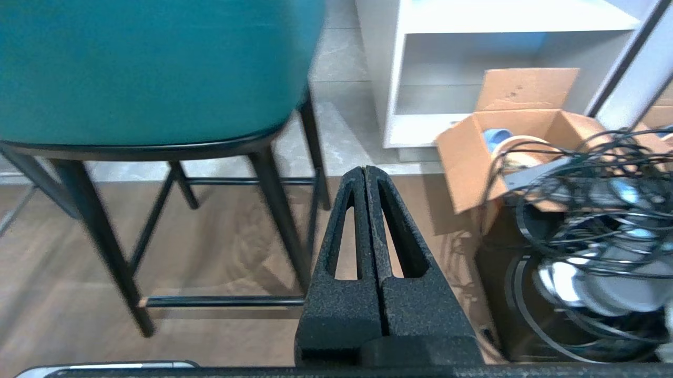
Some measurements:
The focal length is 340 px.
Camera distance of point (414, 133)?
104.9cm
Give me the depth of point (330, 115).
133.0cm
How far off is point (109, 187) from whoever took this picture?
107.4cm
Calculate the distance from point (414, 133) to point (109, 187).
98.7cm
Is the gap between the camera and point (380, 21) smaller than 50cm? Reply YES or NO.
NO
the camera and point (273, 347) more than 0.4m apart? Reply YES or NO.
YES
